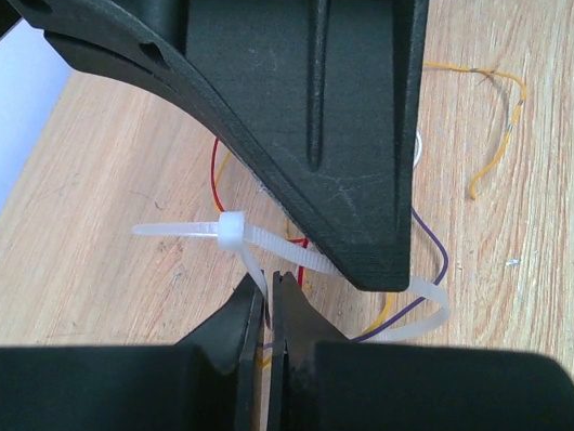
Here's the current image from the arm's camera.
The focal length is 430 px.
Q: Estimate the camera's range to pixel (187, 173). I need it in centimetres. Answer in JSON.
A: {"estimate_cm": 34.6}
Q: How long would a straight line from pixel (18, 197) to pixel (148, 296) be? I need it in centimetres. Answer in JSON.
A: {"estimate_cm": 32.9}
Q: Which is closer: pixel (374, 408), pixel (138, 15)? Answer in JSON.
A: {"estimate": "pixel (374, 408)"}
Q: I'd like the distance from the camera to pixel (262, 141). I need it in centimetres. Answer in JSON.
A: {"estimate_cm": 9.7}
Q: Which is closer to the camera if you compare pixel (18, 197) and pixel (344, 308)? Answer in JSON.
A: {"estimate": "pixel (344, 308)"}
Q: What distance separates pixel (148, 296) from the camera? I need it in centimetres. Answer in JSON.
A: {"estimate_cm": 30.1}
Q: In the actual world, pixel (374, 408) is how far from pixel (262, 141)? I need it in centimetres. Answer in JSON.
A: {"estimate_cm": 7.5}
